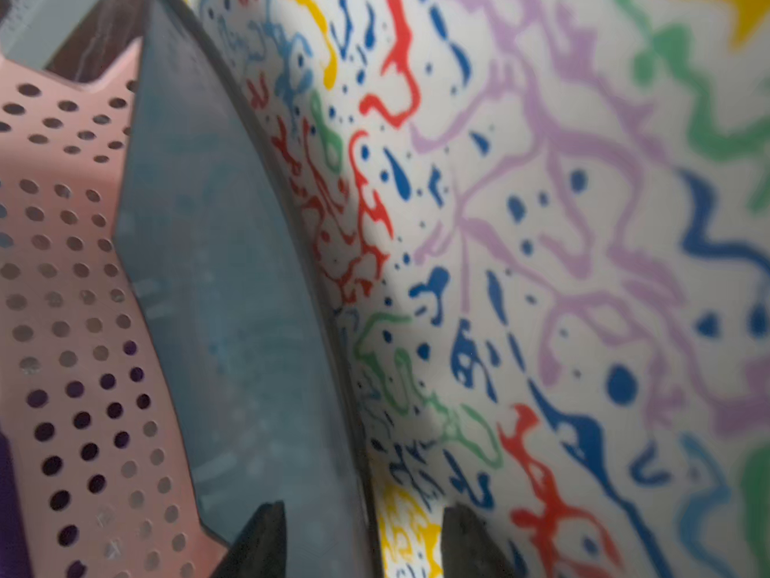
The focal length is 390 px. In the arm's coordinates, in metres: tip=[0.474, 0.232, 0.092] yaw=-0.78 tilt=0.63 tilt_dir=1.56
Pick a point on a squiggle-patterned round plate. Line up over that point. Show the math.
Squiggle-patterned round plate: at (602, 249)
Going straight down, the gripper lands at: (403, 498)
Error right in the picture ≈ 0.043 m
Error up in the picture ≈ 0.059 m
Picture right, in the arm's axes = (cos(yaw), sin(yaw)) = (cos(-0.78), sin(-0.78)) = (0.711, -0.703)
Picture up, in the arm's axes = (-sin(yaw), cos(yaw)) = (0.703, 0.711)
Move = error right × picture right + error up × picture up = 0.043 × (0.711, -0.703) + 0.059 × (0.703, 0.711) = (0.072, 0.012) m
Goal = tip + move = (0.474, 0.232) + (0.072, 0.012) = (0.546, 0.244) m
Distance to move = √(0.072² + 0.012²) = 0.073 m
Lined up before the move (within 0.02 m)? 0.073 ≥ 0.02, so no
